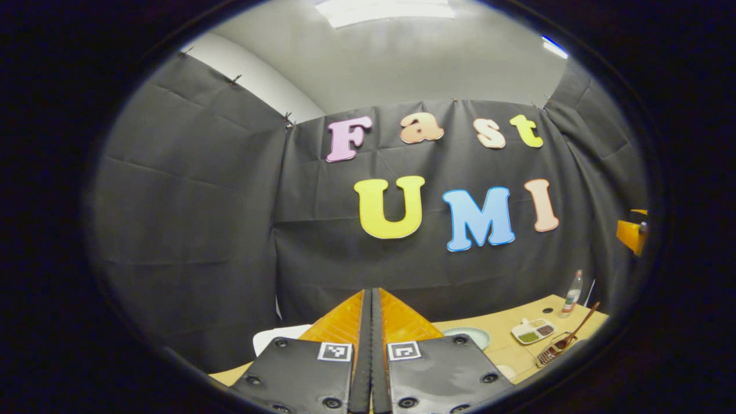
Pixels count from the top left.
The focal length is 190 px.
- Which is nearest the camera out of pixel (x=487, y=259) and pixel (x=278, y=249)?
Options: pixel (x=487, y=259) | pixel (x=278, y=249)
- pixel (x=487, y=259)
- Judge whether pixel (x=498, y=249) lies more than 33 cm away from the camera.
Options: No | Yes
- Yes
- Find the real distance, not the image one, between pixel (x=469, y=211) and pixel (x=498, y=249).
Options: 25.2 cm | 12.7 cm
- 25.2 cm
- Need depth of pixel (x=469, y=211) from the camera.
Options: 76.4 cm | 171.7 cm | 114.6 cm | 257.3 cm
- 76.4 cm
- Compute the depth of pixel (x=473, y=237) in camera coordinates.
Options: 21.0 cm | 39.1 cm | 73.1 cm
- 73.1 cm
